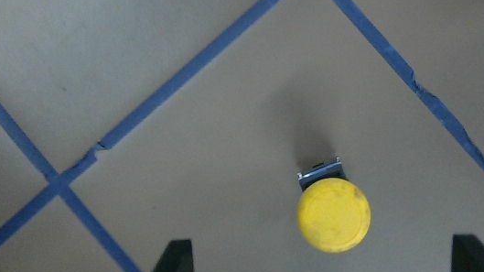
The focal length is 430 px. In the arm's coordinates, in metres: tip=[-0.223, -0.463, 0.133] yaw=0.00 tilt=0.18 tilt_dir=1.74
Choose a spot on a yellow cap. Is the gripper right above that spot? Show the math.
Yellow cap: pixel (334, 207)
Spot straight below the gripper: (315, 210)
Gap right in the image ~ 0.010 m
Gap up in the image ~ 0.001 m
Image right, in the arm's axes = (cos(yaw), sin(yaw)) = (cos(0.00), sin(0.00)) = (1.000, 0.000)
Image up, in the arm's axes = (-sin(yaw), cos(yaw)) = (0.000, 1.000)
Move = gap right * image right + gap up * image up = 0.010 * (1.000, 0.000) + 0.001 * (0.000, 1.000) = (0.010, 0.001) m
New position = tip + move = (-0.223, -0.463) + (0.010, 0.001) = (-0.213, -0.462) m
Length of the move = sqrt(0.010**2 + 0.001**2) = 0.010 m
Lined up (within 0.02 m)? 0.010 < 0.02, so yes
